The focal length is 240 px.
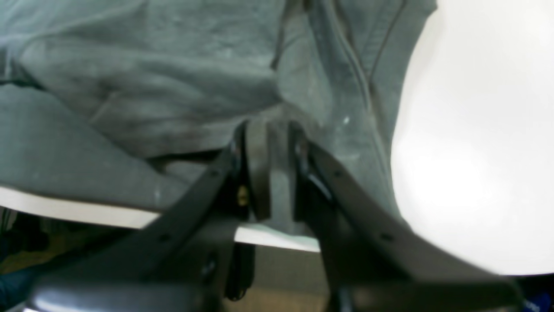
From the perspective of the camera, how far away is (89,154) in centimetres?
15.3

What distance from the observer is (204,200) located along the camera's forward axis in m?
0.071

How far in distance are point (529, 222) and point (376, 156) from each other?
10.5 centimetres

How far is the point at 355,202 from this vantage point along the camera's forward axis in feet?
0.225

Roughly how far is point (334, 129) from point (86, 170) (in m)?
0.160

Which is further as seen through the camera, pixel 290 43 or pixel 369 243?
pixel 290 43

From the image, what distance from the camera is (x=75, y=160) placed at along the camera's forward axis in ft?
0.503

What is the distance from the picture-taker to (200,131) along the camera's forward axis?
14.2 cm

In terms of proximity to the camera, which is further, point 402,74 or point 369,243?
point 402,74

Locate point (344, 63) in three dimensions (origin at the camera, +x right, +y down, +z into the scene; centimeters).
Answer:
(3.9, -5.4, 13.7)

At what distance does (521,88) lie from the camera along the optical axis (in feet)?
0.452

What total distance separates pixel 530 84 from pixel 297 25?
0.465 ft

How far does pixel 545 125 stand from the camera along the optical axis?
13.8 cm

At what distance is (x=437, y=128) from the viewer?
0.145m

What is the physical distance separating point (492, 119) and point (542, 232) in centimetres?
7.5

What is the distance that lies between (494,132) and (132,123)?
0.217 m

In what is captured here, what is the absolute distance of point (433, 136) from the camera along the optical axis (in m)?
0.145

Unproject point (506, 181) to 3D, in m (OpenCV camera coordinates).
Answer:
(0.139, 0.015, 0.142)

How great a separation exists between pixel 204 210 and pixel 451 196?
15.1cm

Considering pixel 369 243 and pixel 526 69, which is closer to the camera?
pixel 369 243

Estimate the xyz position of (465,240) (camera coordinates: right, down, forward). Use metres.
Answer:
(0.117, 0.053, 0.147)
